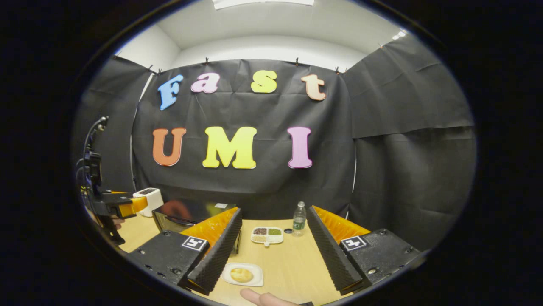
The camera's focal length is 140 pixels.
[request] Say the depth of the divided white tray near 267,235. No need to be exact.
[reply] It's roughly 57 centimeters from the lens.
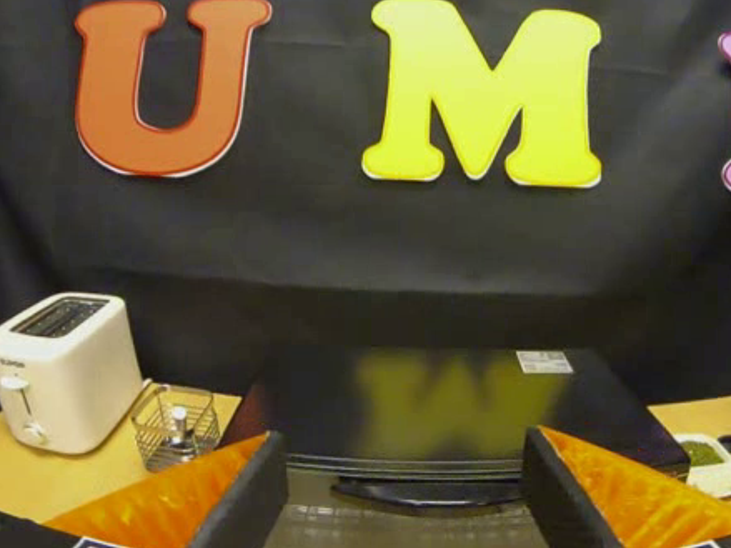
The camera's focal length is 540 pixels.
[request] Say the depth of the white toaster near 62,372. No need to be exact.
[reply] It's roughly 49 centimeters from the lens.
